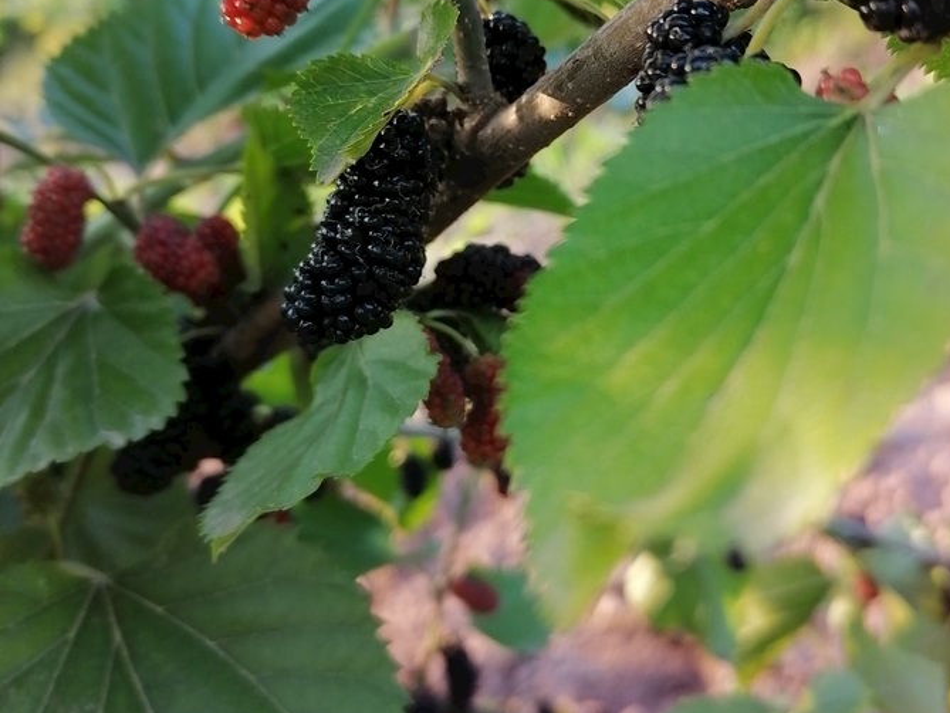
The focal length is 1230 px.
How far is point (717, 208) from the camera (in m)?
0.114
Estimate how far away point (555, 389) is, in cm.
10.5
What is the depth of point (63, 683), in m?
0.171
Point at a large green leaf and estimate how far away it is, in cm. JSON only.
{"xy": [753, 307], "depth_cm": 10.9}
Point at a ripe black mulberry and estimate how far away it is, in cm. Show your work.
Pixel: (365, 240)
Edge pixels: (318, 348), (418, 118)
Size in the image = sqrt((418 - 318)**2 + (348 - 118)**2) = 251 px
Actual size ~ 3.0 cm
Depth = focal length * actual size / size in the image = 1230 * 3.0 / 251 = 14.7 cm
